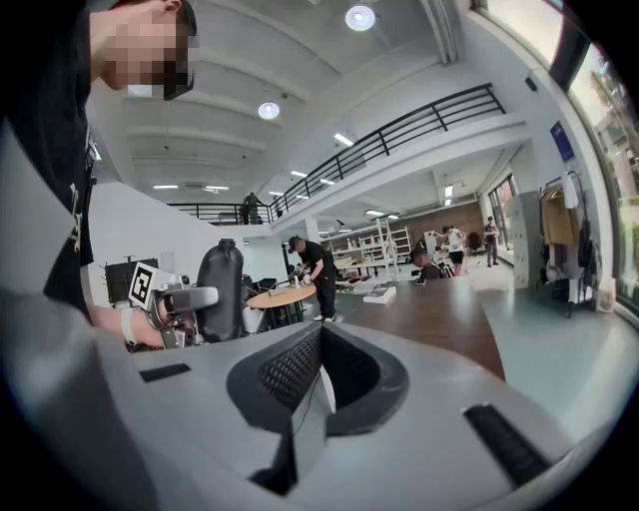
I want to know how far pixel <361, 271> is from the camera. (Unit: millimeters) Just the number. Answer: 4284
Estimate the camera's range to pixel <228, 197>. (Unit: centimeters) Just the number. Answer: 658.5
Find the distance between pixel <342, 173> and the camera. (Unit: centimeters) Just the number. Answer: 365.7
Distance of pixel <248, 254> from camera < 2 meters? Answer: Nope.
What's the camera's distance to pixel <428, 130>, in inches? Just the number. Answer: 80.1
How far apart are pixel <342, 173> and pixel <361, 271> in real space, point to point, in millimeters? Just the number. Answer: 2784
